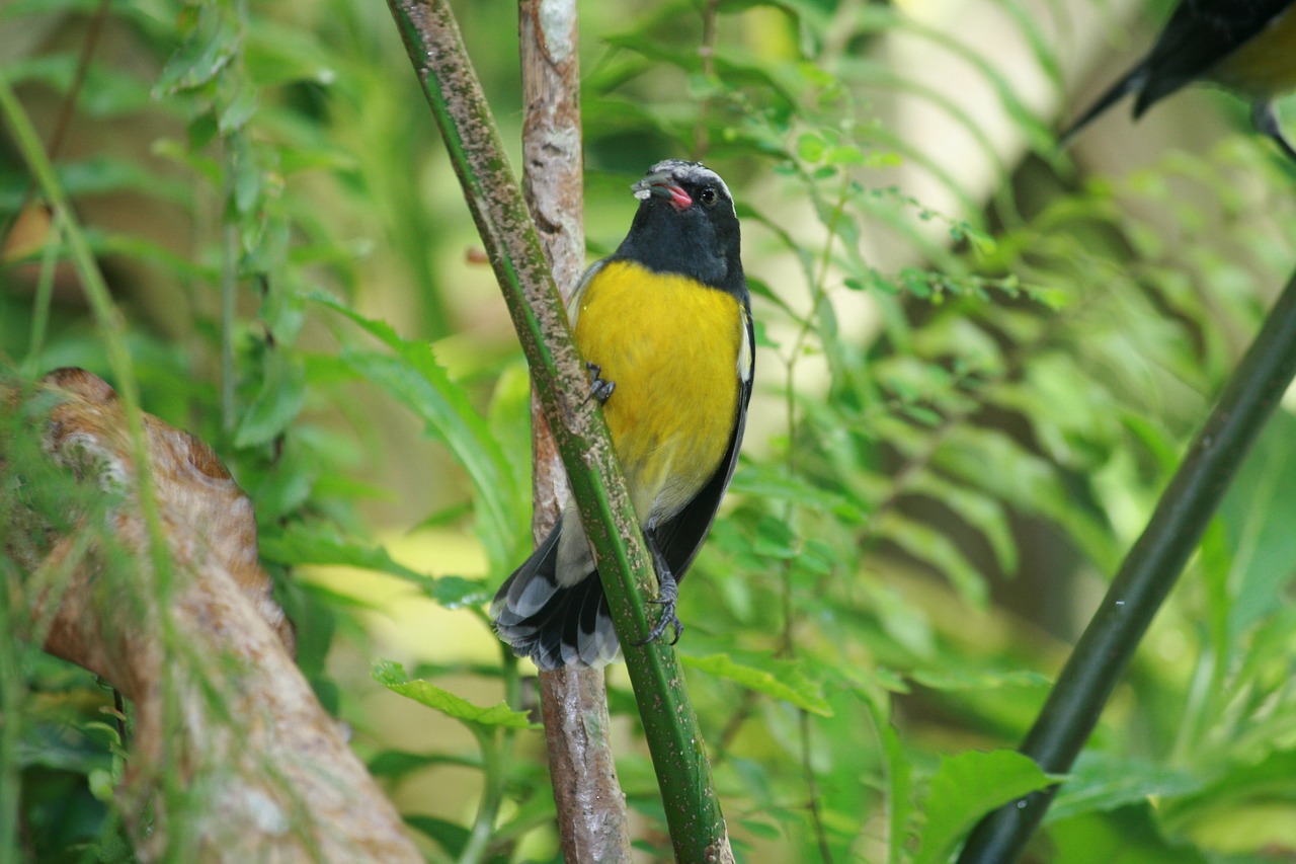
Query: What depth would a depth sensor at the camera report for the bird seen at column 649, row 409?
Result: approx. 35.7 cm
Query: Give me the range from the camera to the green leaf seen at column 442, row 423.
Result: approx. 33.4 cm
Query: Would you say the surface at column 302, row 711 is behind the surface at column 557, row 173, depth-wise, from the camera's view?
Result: no
